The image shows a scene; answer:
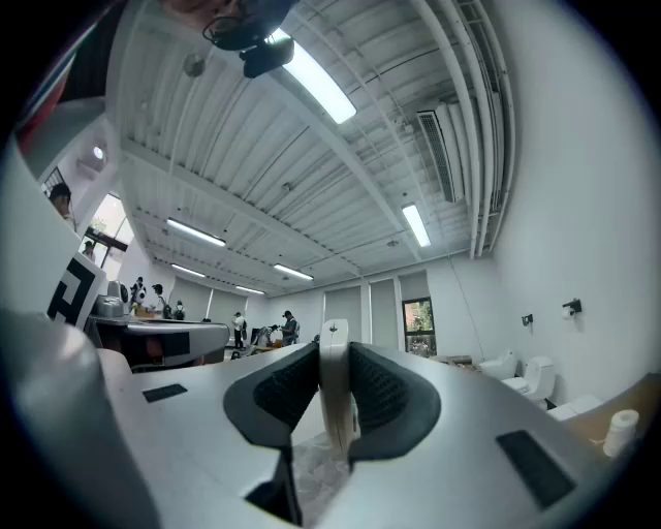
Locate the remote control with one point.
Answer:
(336, 413)

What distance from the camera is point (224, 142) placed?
1.443 meters

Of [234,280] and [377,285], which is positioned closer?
[377,285]

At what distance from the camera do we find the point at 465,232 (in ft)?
9.570

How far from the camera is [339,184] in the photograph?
84.67 inches

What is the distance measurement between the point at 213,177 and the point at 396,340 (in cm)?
539.0

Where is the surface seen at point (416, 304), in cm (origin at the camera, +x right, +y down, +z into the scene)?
(225.5, 105.6, 395.8)

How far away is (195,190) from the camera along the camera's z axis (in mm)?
1871

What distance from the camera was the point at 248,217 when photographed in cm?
251.5

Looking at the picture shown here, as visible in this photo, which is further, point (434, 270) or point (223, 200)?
point (434, 270)

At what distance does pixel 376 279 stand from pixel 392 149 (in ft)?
12.268

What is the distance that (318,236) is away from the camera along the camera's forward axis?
3410mm

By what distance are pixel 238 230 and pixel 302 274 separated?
212.0cm

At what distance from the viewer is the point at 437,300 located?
3530 mm

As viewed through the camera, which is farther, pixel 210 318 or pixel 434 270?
pixel 210 318

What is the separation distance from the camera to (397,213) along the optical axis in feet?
8.517

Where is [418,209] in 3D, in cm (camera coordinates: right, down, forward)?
(148.4, -100.3, 248.4)

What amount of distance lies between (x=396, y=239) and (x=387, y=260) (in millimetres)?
1164
